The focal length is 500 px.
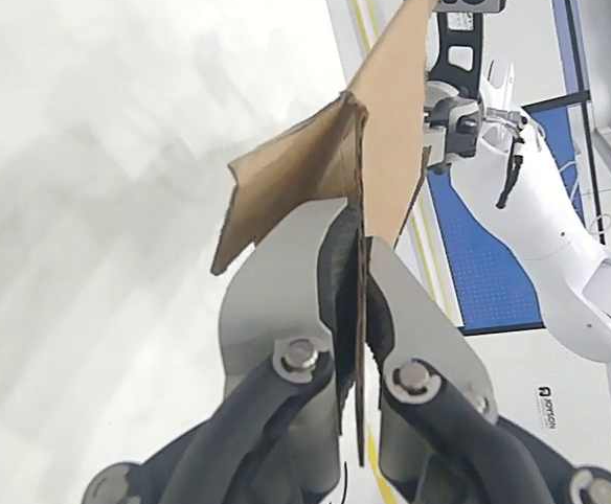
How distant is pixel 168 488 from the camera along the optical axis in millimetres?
72

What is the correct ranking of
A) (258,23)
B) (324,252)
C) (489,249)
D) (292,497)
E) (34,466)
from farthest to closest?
(489,249), (258,23), (34,466), (324,252), (292,497)

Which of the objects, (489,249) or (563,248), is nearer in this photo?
(563,248)

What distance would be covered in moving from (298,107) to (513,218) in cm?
26.6

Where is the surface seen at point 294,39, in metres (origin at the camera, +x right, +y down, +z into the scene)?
(-0.013, -0.245, 0.573)

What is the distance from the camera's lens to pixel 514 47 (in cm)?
255.8

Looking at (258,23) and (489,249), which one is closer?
(258,23)

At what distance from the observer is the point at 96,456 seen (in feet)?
0.902

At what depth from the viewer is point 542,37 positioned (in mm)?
2478

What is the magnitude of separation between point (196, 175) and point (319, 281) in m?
0.296

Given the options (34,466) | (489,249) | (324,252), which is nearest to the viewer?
(324,252)

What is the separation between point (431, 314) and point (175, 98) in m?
0.321

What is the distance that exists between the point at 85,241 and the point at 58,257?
0.020m

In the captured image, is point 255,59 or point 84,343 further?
point 255,59

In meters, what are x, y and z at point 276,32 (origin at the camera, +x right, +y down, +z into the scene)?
(-0.031, -0.235, 0.536)

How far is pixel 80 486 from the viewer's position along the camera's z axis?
0.264 meters

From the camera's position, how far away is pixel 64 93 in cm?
28.7

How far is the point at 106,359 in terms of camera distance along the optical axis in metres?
0.291

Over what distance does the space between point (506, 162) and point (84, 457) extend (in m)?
0.364

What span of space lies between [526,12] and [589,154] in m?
0.836

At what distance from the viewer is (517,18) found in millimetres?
2499

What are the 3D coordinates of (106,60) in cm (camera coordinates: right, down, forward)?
(-12.2, -11.8, 31.6)

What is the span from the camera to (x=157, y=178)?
0.347 metres
